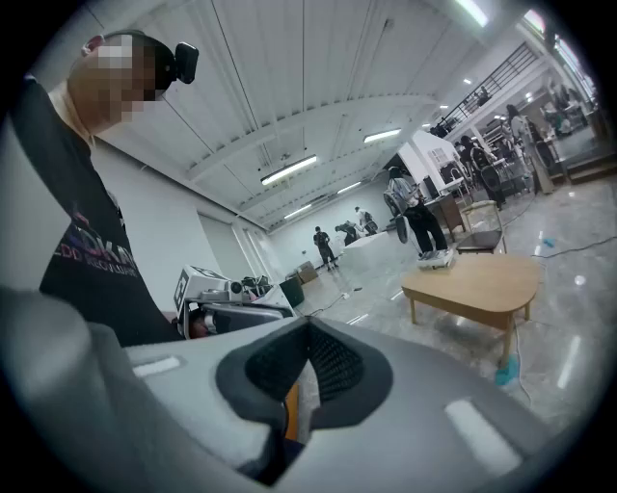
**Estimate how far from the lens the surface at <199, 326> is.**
5.6 in

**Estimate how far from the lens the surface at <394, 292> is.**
69.5 in

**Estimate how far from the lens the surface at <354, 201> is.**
204.5 in

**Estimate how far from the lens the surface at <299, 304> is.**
129.6 in

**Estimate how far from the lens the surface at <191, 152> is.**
56.8 in

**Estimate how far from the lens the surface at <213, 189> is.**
94.8 in

